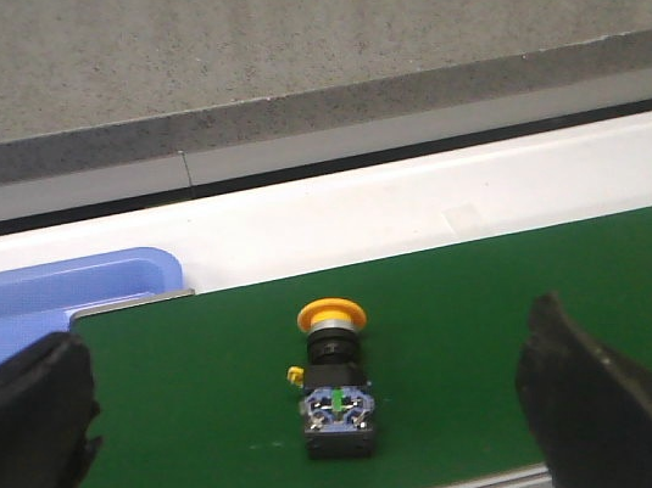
[INFO] pixel column 51, row 39 distance from lens: 59.1 centimeters.
[INFO] pixel column 425, row 219 vs pixel column 503, row 398 closest: Pixel column 503, row 398.
[INFO] distance between pixel column 450, row 352 and pixel column 503, row 398: 3.8 centimeters.
[INFO] estimated 3D distance, pixel column 51, row 39 to pixel column 101, row 161: 18.4 centimeters.
[INFO] depth diff pixel column 101, row 161 - pixel column 450, row 352: 15.4 centimeters.
[INFO] point-to-point distance pixel column 0, row 34–pixel column 389, row 313: 51.3 centimeters.
[INFO] pixel column 0, row 34 depth: 60.5 centimeters.
[INFO] pixel column 389, row 313 depth (from camera): 36.7 centimeters.
